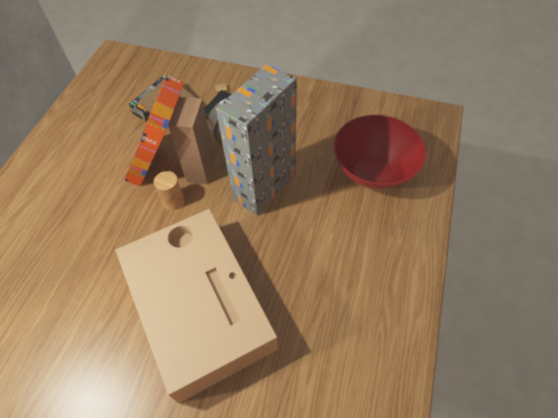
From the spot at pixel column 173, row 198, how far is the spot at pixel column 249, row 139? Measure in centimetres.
19.4 cm.

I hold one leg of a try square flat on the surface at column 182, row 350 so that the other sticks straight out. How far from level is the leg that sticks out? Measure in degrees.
90°.

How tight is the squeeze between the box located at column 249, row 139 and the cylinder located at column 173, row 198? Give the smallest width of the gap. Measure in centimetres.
8.0 cm.

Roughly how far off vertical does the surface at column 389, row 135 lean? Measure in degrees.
31°.

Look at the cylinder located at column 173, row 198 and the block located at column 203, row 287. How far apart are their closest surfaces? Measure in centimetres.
6.1 cm.

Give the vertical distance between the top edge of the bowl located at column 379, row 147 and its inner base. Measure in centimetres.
6.1 cm.

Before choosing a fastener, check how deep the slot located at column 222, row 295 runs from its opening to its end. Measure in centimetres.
0.7 cm.

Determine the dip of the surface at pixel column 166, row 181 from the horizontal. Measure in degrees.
0°.

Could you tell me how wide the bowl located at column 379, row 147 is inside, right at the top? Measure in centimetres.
13.7 cm.

